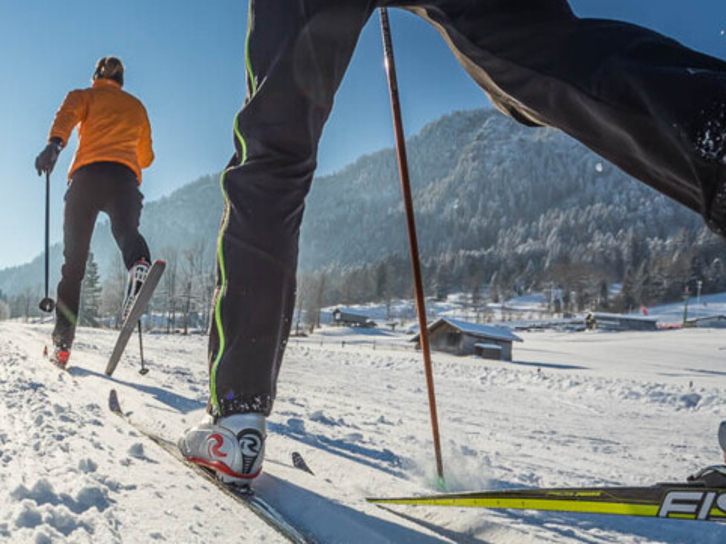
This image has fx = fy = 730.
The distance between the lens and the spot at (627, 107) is 91 cm.
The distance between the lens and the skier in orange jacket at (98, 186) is 360 cm.
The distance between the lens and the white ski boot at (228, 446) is 121 cm.
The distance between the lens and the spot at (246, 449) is 122 cm.
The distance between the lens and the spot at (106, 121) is 370 cm.
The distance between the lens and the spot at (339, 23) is 125 cm.
